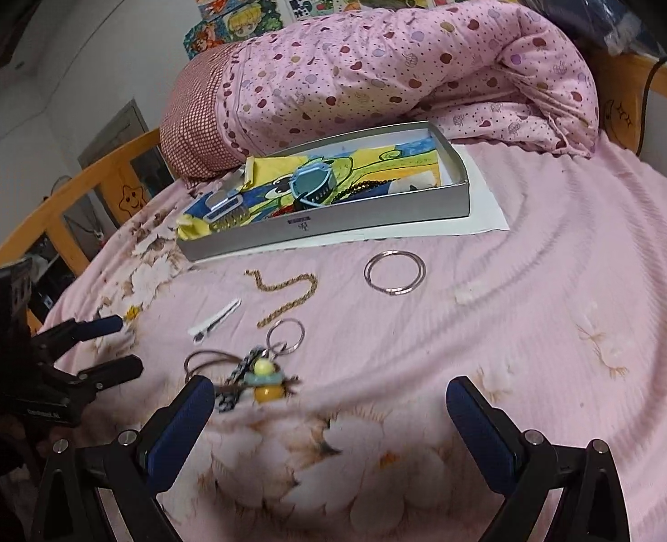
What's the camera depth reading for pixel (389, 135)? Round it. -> about 42 centimetres
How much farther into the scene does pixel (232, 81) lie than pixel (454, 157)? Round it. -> about 19 centimetres
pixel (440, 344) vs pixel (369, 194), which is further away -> pixel (369, 194)
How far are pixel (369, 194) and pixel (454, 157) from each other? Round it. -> about 13 centimetres
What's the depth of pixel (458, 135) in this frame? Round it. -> about 39 centimetres
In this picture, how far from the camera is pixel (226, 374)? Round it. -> about 18 centimetres
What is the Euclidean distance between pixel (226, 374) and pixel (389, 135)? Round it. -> about 42 centimetres
